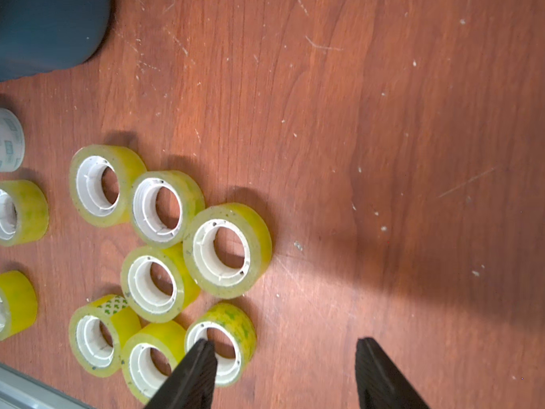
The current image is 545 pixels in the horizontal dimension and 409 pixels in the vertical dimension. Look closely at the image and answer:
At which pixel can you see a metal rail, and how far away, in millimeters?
(20, 403), 260 millimeters

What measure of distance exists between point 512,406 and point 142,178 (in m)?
0.220

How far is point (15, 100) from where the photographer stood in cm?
21.5

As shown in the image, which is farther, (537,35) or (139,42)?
(139,42)

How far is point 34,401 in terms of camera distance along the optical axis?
25.3 centimetres

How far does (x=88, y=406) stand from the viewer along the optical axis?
0.233 m

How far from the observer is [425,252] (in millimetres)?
126

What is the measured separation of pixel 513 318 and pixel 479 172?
66mm

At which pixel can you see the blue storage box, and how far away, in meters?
(40,28), 0.144 meters

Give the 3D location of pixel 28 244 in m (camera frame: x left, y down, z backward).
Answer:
(0.196, 0.031, -0.231)

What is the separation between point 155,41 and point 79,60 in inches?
2.02

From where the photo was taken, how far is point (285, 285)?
0.155 m

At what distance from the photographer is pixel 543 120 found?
0.105 meters

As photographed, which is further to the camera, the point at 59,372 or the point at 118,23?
the point at 59,372

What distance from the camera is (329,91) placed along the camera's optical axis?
134mm

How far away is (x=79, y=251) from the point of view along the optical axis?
21.1cm

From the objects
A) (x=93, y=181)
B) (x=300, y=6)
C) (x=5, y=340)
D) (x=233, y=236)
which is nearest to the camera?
(x=300, y=6)

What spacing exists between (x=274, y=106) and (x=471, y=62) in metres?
0.092

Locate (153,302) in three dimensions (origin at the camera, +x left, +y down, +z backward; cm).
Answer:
(7.4, 5.8, -17.5)
